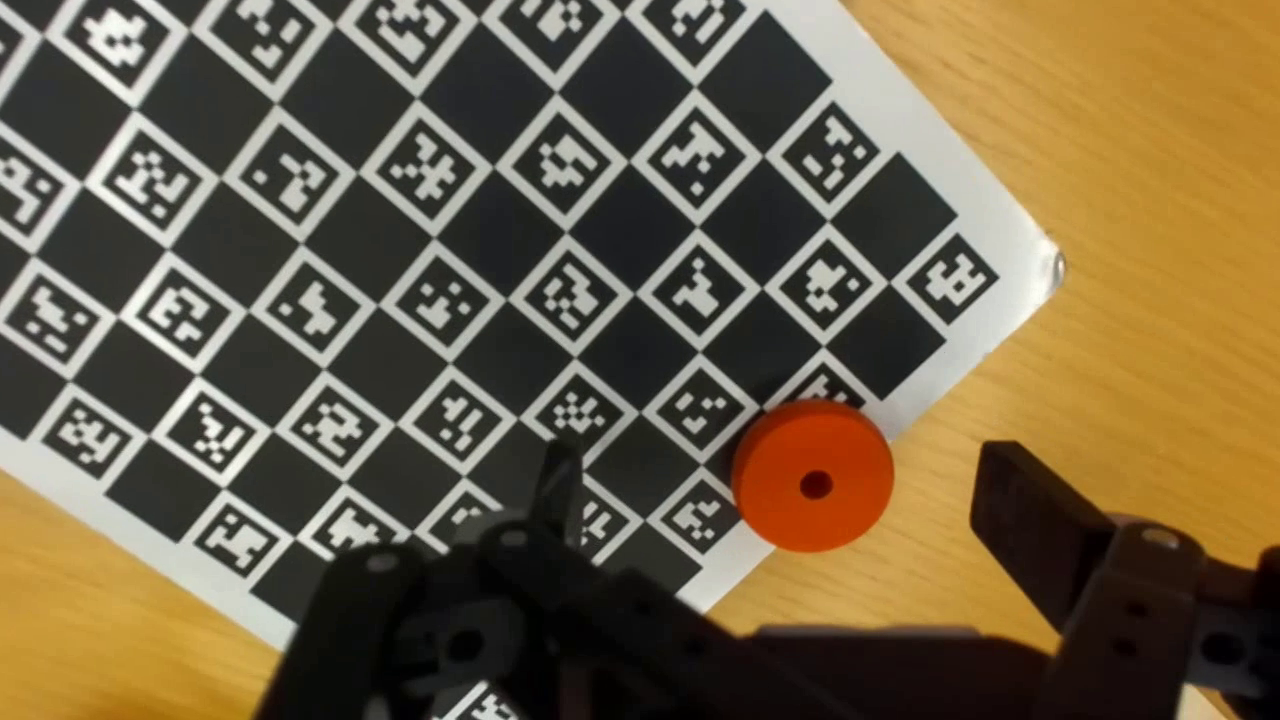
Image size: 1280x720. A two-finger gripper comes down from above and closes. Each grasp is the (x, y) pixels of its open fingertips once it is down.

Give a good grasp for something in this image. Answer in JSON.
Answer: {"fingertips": [[696, 524], [919, 408]]}

